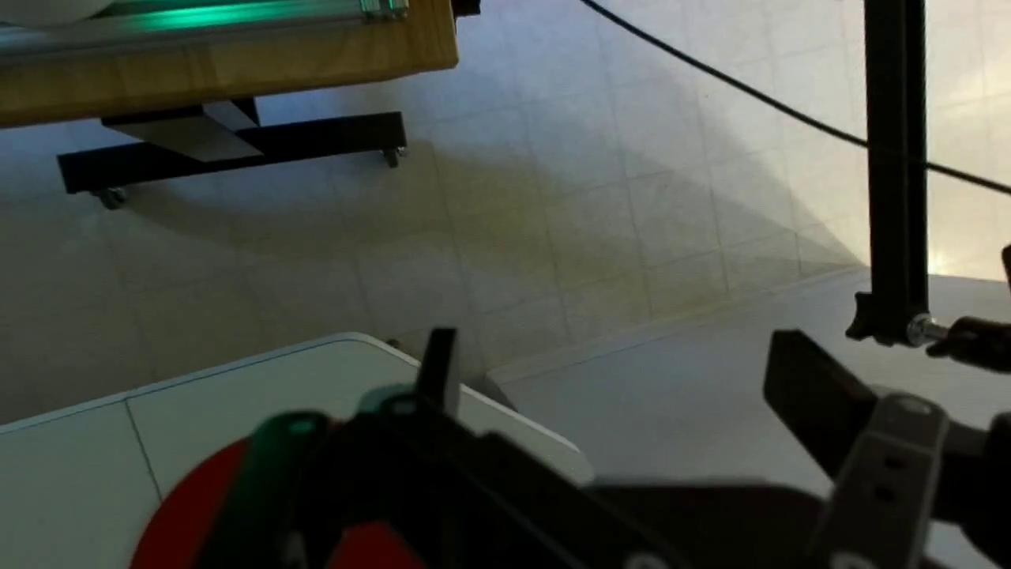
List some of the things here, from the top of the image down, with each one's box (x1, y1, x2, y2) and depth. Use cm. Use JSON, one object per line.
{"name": "wooden workbench", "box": [0, 0, 458, 126], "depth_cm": 43.1}
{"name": "red round object", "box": [130, 439, 424, 569], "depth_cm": 58.9}

